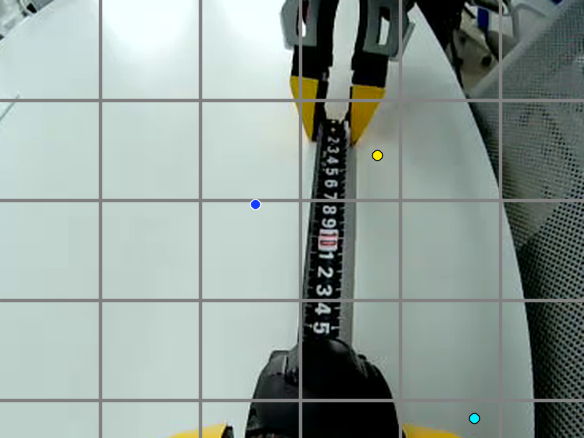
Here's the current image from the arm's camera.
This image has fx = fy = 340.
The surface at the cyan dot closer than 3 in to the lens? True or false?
False

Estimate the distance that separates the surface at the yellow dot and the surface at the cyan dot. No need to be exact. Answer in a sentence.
The real-world distance between the surface at the yellow dot and the surface at the cyan dot is approximately 7 in.

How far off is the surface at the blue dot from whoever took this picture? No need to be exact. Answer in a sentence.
The camera sees the surface at the blue dot at a depth of 8 in.

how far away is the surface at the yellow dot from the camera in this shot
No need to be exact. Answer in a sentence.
In this image, the depth of the surface at the yellow dot is roughly 9 in.

